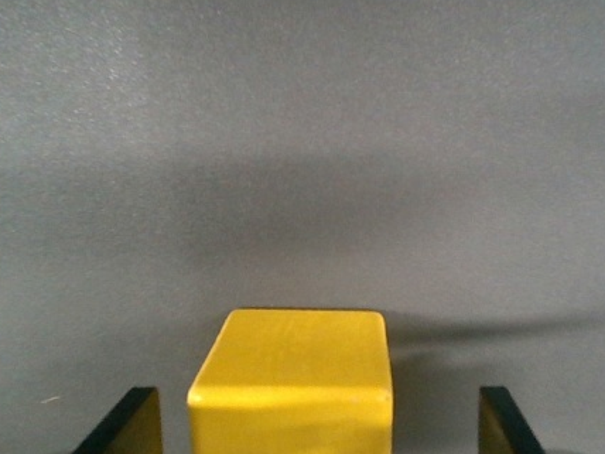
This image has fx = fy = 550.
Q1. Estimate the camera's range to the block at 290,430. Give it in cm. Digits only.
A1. 12.8

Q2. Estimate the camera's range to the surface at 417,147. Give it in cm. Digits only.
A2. 16.1

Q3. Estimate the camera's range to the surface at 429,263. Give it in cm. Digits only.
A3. 16.9

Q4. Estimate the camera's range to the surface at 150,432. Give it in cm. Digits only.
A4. 15.1

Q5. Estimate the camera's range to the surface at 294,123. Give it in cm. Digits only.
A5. 16.2

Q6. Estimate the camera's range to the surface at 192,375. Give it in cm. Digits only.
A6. 18.5

